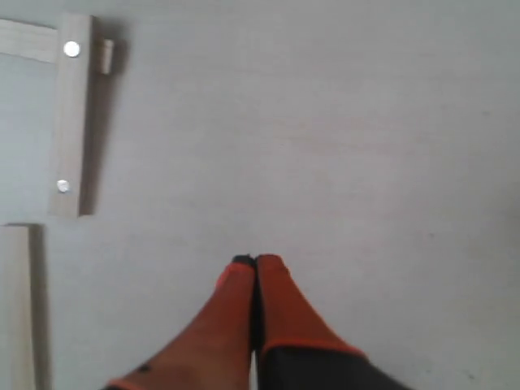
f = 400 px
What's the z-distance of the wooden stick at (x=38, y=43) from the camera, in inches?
8
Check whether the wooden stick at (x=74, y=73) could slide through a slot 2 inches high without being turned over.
Yes
